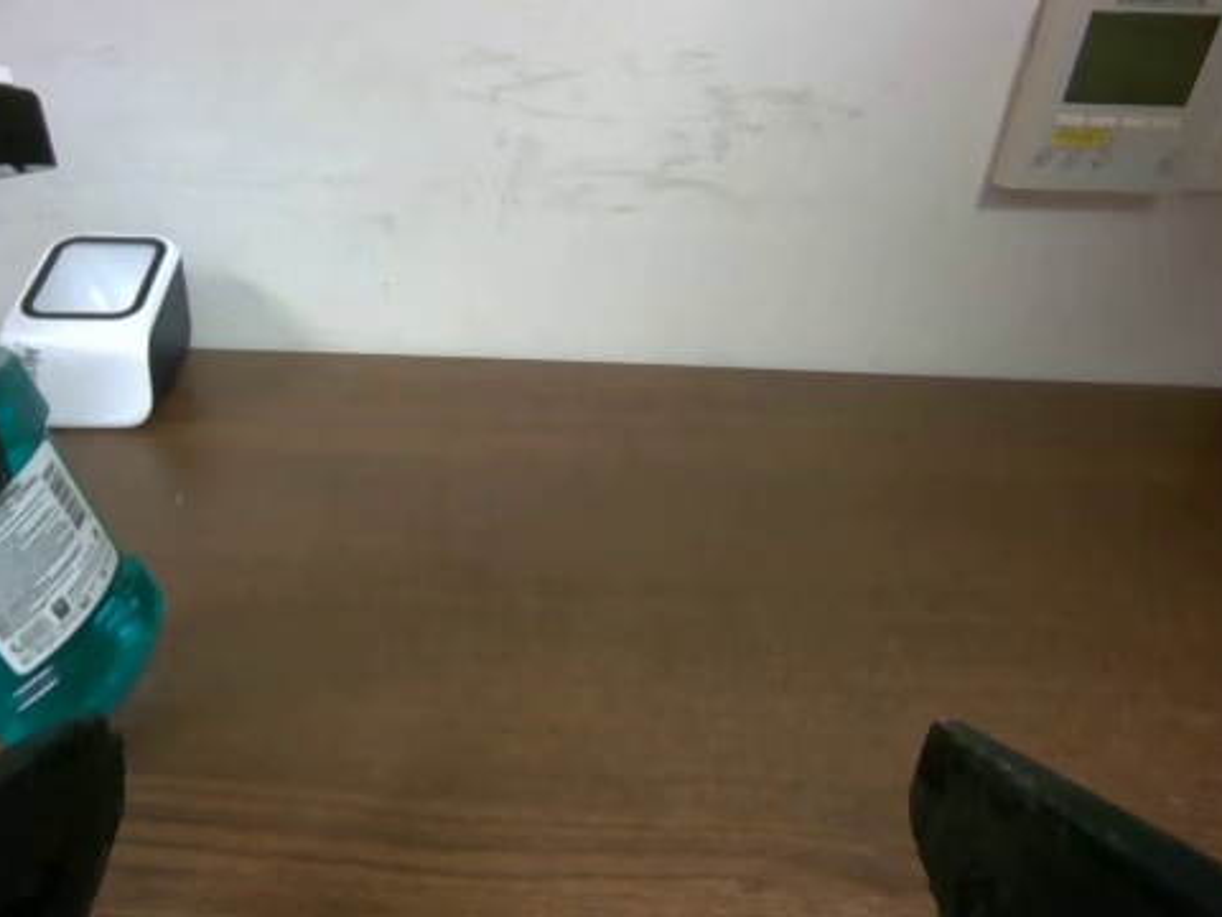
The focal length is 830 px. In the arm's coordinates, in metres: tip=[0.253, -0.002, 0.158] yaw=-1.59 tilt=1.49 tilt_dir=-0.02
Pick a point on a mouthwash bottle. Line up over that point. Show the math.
Mouthwash bottle: pixel (39, 607)
Spot straight below the gripper: below the picture
Offset right in the picture ≈ -0.154 m
Offset up in the picture ≈ 0.142 m
Picture right, in the arm's axes = (cos(yaw), sin(yaw)) = (cos(-1.59), sin(-1.59)) = (-0.019, -1.000)
Picture up, in the arm's axes = (-sin(yaw), cos(yaw)) = (1.000, -0.019)
Move = offset right × picture right + offset up × picture up = -0.154 × (-0.019, -1.000) + 0.142 × (1.000, -0.019) = (0.145, 0.151) m
New position = tip + move = (0.253, -0.002) + (0.145, 0.151) = (0.398, 0.149) m
Length of the move = √(0.145² + 0.151²) = 0.209 m
Lined up before moving (within 0.02 m)? 0.209 ≥ 0.02, so no
